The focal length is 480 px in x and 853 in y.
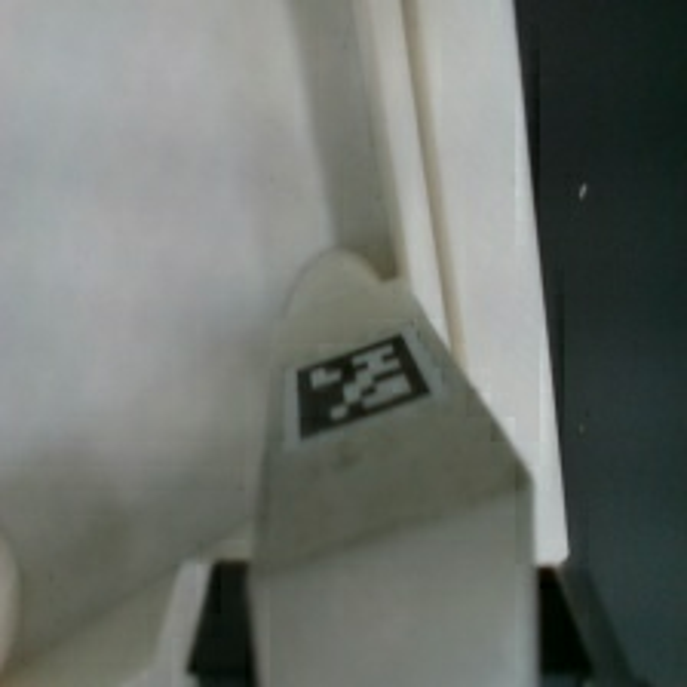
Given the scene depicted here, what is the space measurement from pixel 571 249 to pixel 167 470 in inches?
4.94

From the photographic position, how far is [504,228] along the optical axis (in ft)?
0.369

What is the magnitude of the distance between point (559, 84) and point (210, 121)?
0.097 m

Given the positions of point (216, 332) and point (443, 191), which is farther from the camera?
point (216, 332)

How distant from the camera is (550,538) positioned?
0.128 m

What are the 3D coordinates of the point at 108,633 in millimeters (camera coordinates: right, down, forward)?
(-66, 46, 134)

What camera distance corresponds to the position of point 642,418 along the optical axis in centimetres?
16.1

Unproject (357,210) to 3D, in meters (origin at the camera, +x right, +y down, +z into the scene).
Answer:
(0.002, -0.020, 0.134)

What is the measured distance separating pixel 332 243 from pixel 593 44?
0.266ft

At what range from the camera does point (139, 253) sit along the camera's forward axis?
12.8 centimetres

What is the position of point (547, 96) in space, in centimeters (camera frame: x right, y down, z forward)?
(5.7, -3.9, 13.9)

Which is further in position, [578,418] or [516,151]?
[578,418]

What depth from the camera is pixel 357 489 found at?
6.4 centimetres

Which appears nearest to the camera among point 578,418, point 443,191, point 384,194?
point 443,191

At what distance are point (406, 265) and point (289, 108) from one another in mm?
40

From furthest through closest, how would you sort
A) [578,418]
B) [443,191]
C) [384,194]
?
[578,418] → [384,194] → [443,191]

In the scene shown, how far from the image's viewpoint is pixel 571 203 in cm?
14.5

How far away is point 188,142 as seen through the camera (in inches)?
4.95

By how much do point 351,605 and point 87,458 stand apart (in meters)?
0.106

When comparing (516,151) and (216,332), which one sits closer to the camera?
(516,151)

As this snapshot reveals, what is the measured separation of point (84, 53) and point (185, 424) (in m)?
0.059

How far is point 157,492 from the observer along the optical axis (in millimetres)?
139

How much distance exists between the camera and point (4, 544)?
13.4 centimetres
